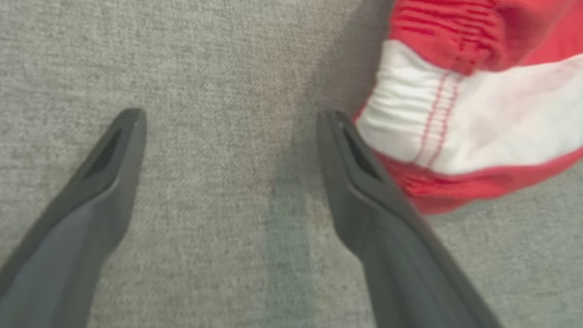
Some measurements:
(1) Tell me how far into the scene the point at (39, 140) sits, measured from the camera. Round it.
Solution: Roughly 8 cm from the viewpoint.
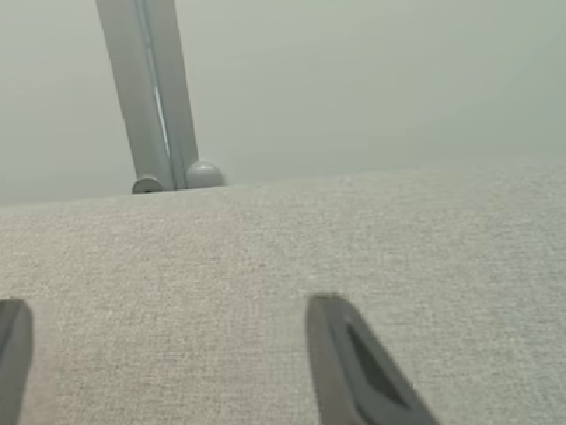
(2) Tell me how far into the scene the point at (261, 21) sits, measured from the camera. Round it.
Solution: Roughly 61 cm from the viewpoint.
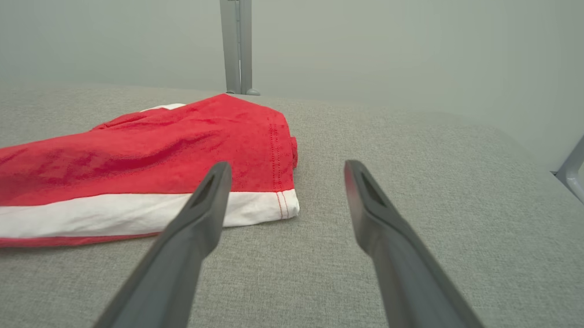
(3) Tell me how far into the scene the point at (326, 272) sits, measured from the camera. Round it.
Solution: Roughly 22 cm from the viewpoint.
